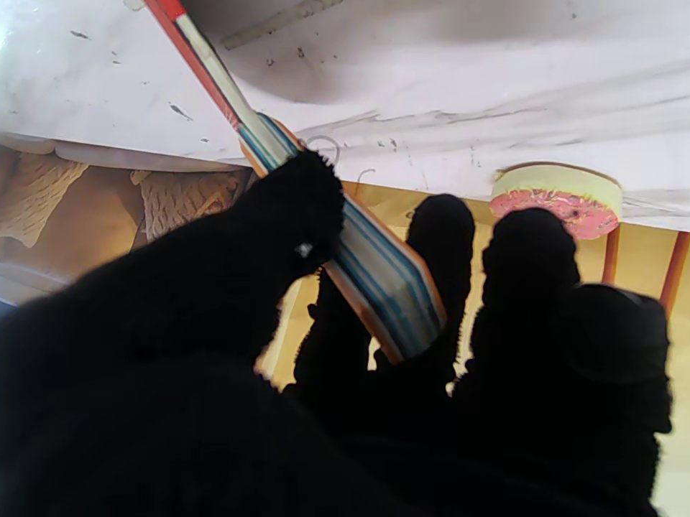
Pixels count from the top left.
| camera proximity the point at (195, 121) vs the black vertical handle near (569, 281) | Not in view. |
| lens-to-striped handle near (371, 273) distance | 9.6 centimetres. |
